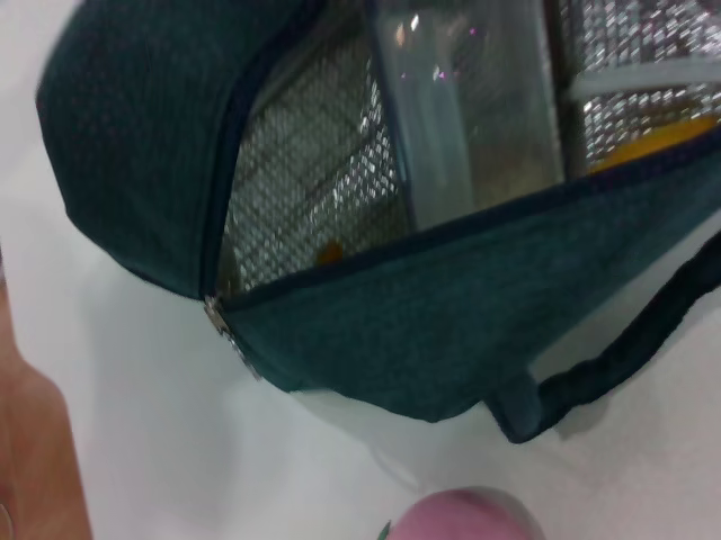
Query: How do the point at (160, 358) and the peach at (468, 516) compare, which is closer to the camera?
(1) the point at (160, 358)
(2) the peach at (468, 516)
Result: (2)
Query: Which is nearest the camera out of the point at (199, 401) and the point at (486, 513)?
(1) the point at (486, 513)
(2) the point at (199, 401)
Result: (1)
Query: Which is nearer to the camera, would you say: the point at (37, 365) or the point at (317, 486)?
(1) the point at (317, 486)
(2) the point at (37, 365)
Result: (1)
Query: How far into the scene is the point at (601, 320), counting from the camera?
(1) 90.3 cm
(2) 30.8 cm
(3) 18.0 cm
(4) 52.8 cm
Result: (2)
Query: I'd like the distance from the camera to the point at (301, 415).
(1) 17.9 cm
(2) 9.8 cm
(3) 59.3 cm
(4) 32.6 cm
Result: (4)
